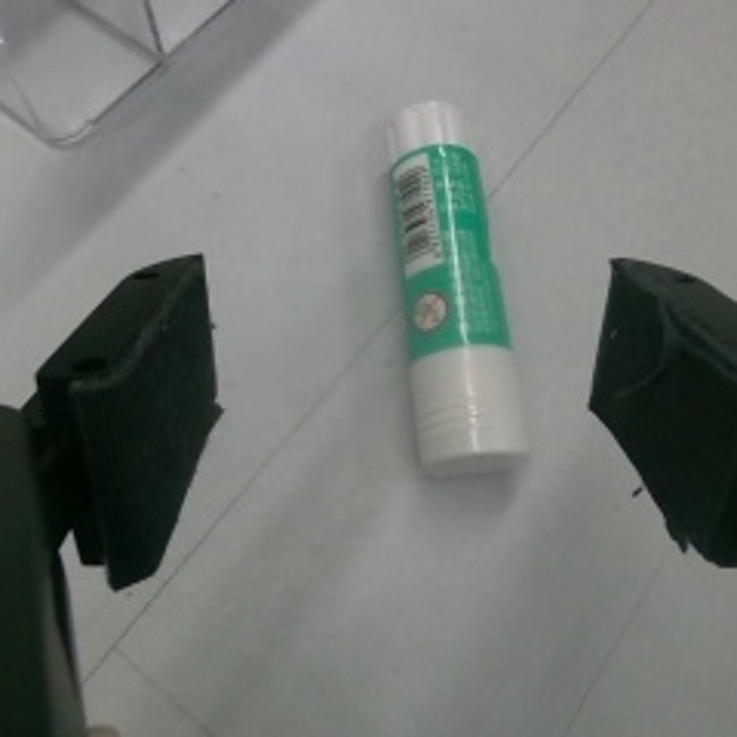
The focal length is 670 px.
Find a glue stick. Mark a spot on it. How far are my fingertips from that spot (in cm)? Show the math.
Where the fingertips would meet: pixel (392, 340), depth: about 10.8 cm
Glue stick: pixel (468, 419), depth: about 14.9 cm
Forward = object depth - fingertip depth = 14.9 - 10.8 = 4.1 cm
Right of the fingertips: about 1.9 cm
Down from the fingertips: about 1.6 cm
Distance = sqrt(forward^2 + right^2 + down^2) = sqrt(4.1^2 + 1.9^2 + 1.6^2) = 4.8 cm
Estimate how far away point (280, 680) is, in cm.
15.0
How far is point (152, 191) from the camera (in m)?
0.191
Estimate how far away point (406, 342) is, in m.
0.179
